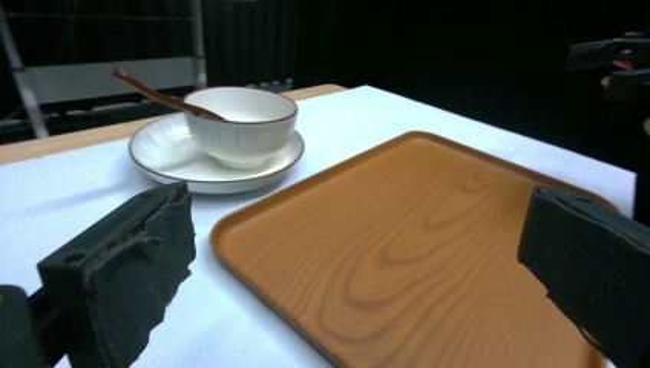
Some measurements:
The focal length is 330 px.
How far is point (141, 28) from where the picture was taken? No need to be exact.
Approx. 1.8 meters

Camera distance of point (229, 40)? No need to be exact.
Approx. 2.4 meters

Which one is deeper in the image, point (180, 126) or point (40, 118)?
Point (40, 118)

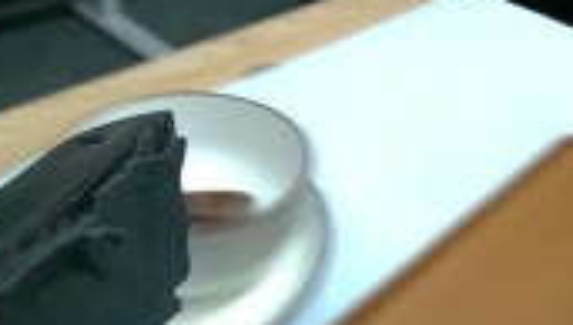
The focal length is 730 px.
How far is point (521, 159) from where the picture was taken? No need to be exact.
Approx. 0.5 meters

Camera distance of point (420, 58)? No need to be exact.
Approx. 0.6 meters

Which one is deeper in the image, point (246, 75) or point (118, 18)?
Point (118, 18)

